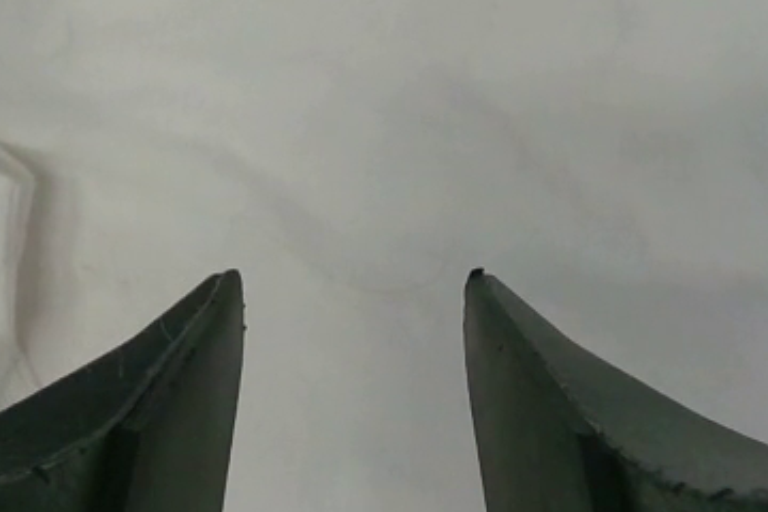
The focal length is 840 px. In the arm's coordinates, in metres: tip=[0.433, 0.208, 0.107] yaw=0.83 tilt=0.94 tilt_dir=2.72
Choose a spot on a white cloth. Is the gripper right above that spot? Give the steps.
White cloth: pixel (713, 118)
Going straight down, the gripper lands at: (481, 258)
Offset right in the picture ≈ 0.060 m
Offset up in the picture ≈ 0.037 m
Picture right, in the arm's axes = (cos(yaw), sin(yaw)) = (cos(0.83), sin(0.83)) = (0.675, 0.738)
Picture up, in the arm's axes = (-sin(yaw), cos(yaw)) = (-0.738, 0.675)
Move = offset right × picture right + offset up × picture up = 0.060 × (0.675, 0.738) + 0.037 × (-0.738, 0.675) = (0.013, 0.069) m
Goal = tip + move = (0.433, 0.208) + (0.013, 0.069) = (0.446, 0.277) m
Distance to move = √(0.013² + 0.069²) = 0.070 m
Lined up (within 0.02 m)? 0.070 ≥ 0.02, so no
